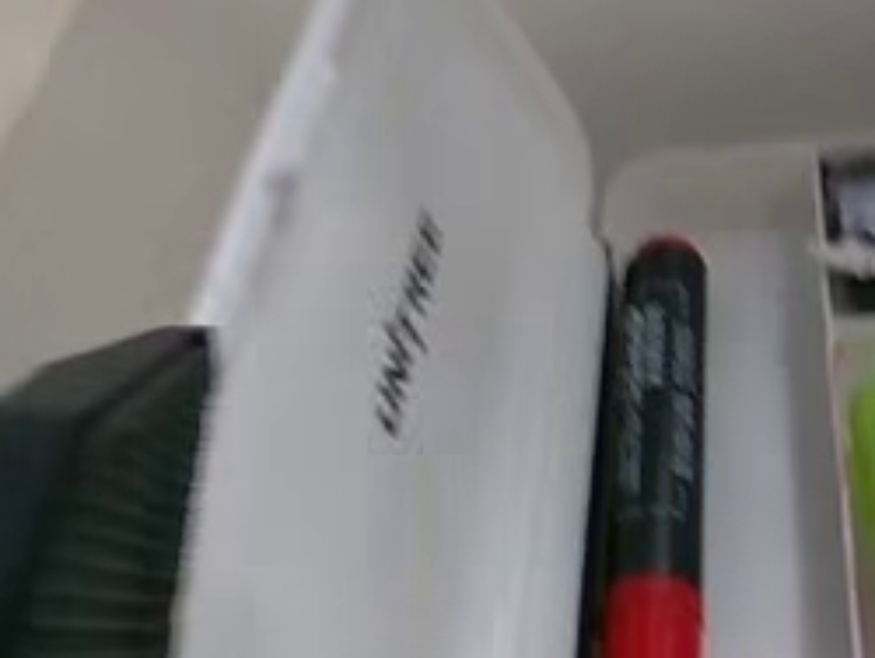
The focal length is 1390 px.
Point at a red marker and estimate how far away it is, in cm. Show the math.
Location: (652, 498)
Edges: (597, 513), (702, 515)
Apparent span = sqrt((702 - 597)**2 + (515 - 513)**2) = 105 px
Real span ~ 1.9 cm
Distance from the camera = focal length * real span / apparent span = 1390 * 1.9 / 105 = 25.2 cm
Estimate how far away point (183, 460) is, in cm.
9.4
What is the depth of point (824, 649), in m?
0.226
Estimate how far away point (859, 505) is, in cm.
24.7
